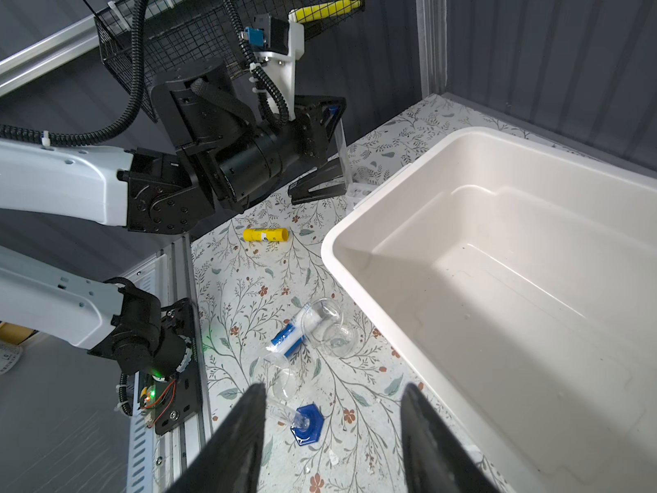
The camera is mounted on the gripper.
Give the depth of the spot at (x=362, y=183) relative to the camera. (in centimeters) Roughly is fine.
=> 59 cm
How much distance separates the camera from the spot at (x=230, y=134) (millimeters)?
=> 268 mm
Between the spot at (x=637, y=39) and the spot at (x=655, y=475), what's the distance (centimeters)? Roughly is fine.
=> 48 cm
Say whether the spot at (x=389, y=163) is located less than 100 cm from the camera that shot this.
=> yep
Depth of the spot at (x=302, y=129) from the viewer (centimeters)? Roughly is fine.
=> 33 cm
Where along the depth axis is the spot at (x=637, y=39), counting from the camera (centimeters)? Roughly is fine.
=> 36 cm
